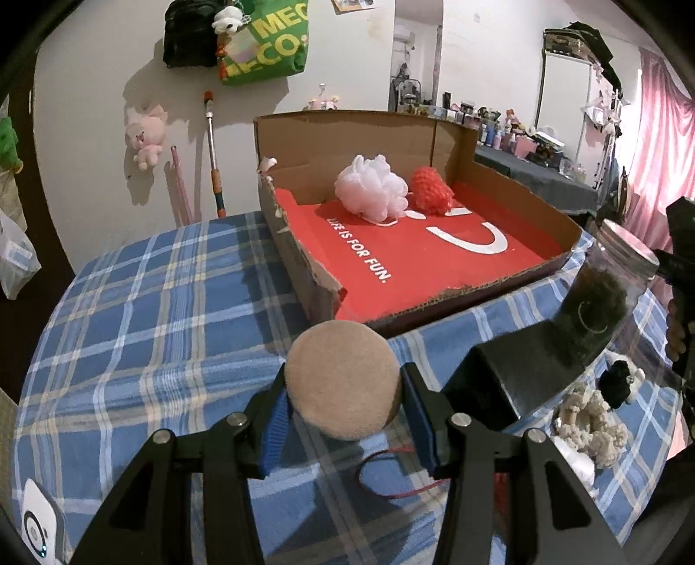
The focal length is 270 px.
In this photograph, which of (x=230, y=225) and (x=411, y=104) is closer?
(x=230, y=225)

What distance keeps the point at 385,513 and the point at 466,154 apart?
20.13 inches

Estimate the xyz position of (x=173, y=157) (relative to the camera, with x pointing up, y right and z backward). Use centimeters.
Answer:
(58.2, -70.6, -78.6)

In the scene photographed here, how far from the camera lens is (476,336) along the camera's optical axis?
192 mm

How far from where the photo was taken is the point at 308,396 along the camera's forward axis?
0.316 feet

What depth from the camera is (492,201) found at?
1.241 ft

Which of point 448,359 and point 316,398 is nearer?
point 316,398

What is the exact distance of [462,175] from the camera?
0.419 meters

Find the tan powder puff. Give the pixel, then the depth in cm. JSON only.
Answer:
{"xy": [343, 380], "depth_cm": 10.1}

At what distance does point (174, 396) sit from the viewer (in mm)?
143

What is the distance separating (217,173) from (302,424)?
1.008m

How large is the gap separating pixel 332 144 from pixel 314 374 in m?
0.327

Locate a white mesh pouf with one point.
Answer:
(372, 191)

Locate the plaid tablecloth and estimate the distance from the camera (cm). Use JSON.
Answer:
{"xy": [165, 304], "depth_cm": 21.0}

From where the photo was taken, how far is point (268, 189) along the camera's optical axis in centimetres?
23.5

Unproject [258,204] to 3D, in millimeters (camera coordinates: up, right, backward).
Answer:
(459, -424, -1148)

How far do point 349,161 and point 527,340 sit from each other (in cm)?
33.3

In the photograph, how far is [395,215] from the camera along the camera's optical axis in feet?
1.071

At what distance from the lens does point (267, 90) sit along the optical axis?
0.806m

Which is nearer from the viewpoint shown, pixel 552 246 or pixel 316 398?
pixel 316 398
